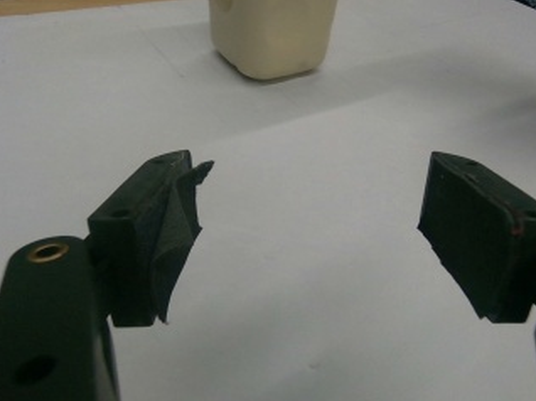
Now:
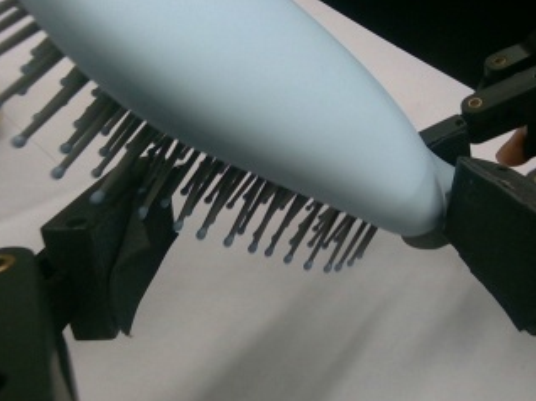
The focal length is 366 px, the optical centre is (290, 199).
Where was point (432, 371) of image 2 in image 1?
out of view
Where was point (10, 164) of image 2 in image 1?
[327, 83]
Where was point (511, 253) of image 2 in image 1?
on the gripper
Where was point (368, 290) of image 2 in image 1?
out of view
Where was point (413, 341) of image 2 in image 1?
out of view
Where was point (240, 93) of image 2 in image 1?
out of view
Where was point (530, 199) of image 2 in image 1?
on the gripper
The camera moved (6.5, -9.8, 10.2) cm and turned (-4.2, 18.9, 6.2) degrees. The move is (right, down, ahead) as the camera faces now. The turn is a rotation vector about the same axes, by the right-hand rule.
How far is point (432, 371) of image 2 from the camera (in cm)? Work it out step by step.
Same point in image 1: out of view, so can't triangulate
Depth ≈ 17.9 cm
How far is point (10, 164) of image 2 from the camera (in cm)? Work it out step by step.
Same point in image 1: (327, 83)
Lens distortion: small
Corrected for the turn = (327, 83) rotated by (4.2, -18.9, -6.2) degrees = (189, 52)
Disparity in x = 189 − 10 = 179 px
Pixels from centre = 189 − 290 = -101 px
Depth = (focal length × move right − pixels from centre × move ahead) / disparity = (366 × 6.5 − (-101) × 10.2) / 179 = (2379 − (-1030.2)) / 179 = 3409.2 / 179 = 19.0 cm
